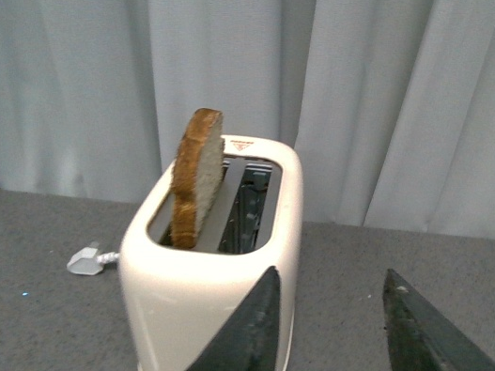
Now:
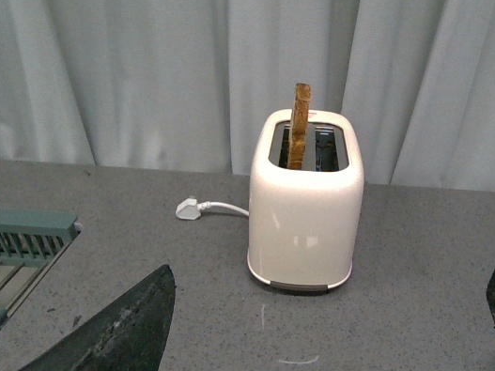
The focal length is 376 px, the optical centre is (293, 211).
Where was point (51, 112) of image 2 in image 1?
out of view
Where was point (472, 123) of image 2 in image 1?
[468, 156]
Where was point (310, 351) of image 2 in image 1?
out of view
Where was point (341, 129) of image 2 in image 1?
[281, 168]
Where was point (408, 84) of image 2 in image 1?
[385, 102]
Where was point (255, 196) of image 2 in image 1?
[124, 282]
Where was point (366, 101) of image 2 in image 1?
[331, 124]
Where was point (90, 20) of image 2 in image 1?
out of view
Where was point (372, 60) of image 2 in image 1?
[337, 71]
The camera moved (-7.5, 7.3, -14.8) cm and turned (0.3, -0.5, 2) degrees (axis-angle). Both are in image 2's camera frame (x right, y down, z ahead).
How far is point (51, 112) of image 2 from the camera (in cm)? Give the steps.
Match in image 1: out of view, so can't triangulate
Estimated depth ≈ 67.3 cm
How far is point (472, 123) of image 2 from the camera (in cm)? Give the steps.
Match in image 1: (468, 156)
Lens distortion: small
Without the rotation = (468, 156) rotated by (-0.3, 0.5, -2) degrees = (470, 152)
Shift in y = 152 − 123 = 29 px
Pixels from centre = 152 − 211 = -59 px
Depth = (focal length × move down − pixels from centre × move ahead) ÷ shift = (376 × 7.3 − (-59) × (-14.8)) ÷ 29 = (2744.8 − 873.2) ÷ 29 = 1871.6 ÷ 29 = 64.5 cm
